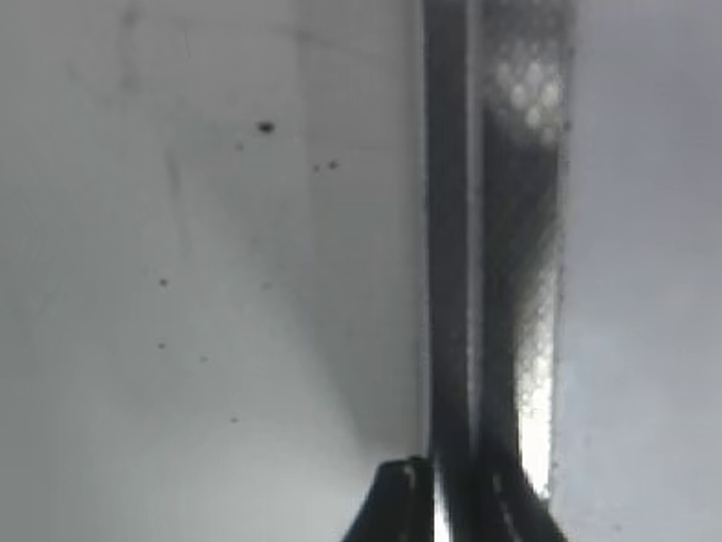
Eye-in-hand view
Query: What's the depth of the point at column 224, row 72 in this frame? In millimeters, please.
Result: 102 mm
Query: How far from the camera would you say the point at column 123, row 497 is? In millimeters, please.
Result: 125 mm
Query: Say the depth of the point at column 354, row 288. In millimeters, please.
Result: 113 mm
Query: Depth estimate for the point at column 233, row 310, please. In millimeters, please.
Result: 114 mm
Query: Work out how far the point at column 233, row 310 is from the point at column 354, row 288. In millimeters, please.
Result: 15 mm
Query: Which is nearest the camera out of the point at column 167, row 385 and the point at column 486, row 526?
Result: The point at column 486, row 526
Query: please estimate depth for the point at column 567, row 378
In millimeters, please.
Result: 115 mm
